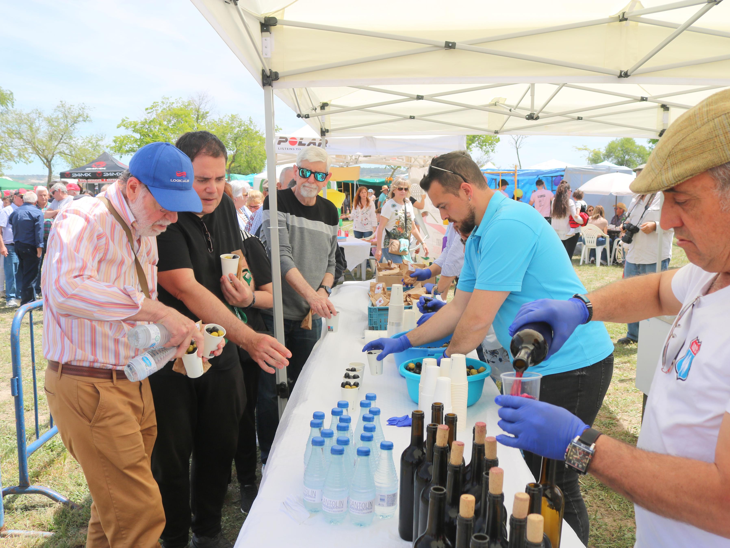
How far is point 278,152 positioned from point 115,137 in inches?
1349

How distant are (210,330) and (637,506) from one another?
5.20 ft

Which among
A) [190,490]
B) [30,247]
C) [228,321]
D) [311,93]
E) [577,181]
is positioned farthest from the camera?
[577,181]

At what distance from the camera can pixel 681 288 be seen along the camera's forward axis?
1.47 metres

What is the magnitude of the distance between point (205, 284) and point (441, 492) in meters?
1.67

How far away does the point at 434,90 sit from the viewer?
583cm

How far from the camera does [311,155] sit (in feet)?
10.9

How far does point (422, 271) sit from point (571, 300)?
2.65 meters

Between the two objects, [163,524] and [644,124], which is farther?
[644,124]

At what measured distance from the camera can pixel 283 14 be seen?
3.05 meters

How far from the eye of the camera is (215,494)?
256 centimetres

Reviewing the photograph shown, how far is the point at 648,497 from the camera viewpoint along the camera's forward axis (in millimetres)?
986

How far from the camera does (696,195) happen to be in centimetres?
104

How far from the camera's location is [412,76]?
3.27 meters

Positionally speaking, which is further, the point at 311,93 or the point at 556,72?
the point at 311,93

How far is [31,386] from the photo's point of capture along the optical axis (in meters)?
5.14

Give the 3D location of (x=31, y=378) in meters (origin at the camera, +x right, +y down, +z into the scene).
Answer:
(-3.94, 1.23, 5.67)

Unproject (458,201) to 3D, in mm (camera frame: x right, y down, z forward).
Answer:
(441, -343, 2314)

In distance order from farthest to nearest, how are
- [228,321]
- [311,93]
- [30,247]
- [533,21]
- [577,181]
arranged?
[577,181] → [30,247] → [311,93] → [533,21] → [228,321]

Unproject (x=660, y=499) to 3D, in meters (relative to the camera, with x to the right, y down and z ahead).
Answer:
(0.58, 0.45, 0.97)

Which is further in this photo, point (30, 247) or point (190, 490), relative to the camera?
point (30, 247)

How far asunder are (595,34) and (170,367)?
3.35 m

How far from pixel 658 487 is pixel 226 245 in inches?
83.8
